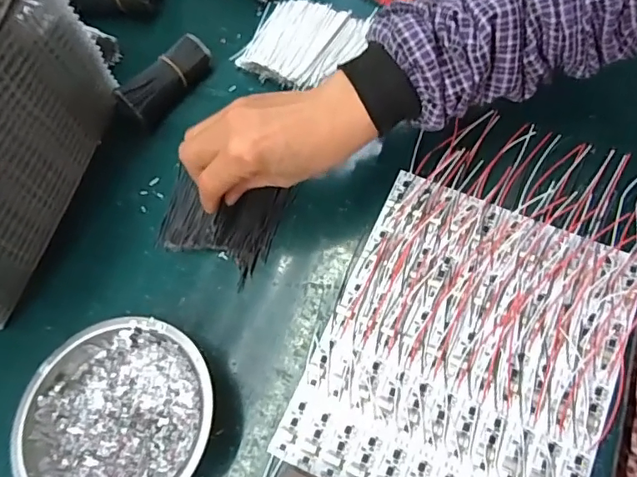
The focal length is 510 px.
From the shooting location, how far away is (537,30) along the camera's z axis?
31.8 cm

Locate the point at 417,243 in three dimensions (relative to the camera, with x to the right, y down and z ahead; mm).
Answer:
(76, 3, 389)

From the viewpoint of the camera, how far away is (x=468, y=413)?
13.78 inches

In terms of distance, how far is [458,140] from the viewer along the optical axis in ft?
1.362

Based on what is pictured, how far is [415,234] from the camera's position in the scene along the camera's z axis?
15.09 inches

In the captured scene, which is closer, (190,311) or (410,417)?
(410,417)

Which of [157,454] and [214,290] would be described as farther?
[214,290]

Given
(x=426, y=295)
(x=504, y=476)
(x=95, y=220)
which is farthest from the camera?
(x=95, y=220)

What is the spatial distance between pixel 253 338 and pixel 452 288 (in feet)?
0.502

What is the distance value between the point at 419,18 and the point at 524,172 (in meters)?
0.157

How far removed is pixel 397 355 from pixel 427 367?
0.023 m

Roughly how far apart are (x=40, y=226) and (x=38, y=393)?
0.447 ft

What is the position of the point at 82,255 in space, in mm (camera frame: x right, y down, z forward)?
(-195, 13, 445)

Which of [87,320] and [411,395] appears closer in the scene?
[411,395]

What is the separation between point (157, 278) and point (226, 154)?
14.3 cm

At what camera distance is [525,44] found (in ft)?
1.064

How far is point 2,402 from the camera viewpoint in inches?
15.80

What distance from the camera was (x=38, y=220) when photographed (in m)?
0.428

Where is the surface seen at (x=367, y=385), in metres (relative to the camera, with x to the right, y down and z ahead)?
(0.035, 0.103, 0.363)

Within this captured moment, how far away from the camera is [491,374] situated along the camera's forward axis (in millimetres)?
351

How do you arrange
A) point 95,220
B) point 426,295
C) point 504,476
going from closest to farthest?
point 504,476 < point 426,295 < point 95,220

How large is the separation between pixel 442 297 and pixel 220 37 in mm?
331

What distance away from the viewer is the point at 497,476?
0.335m
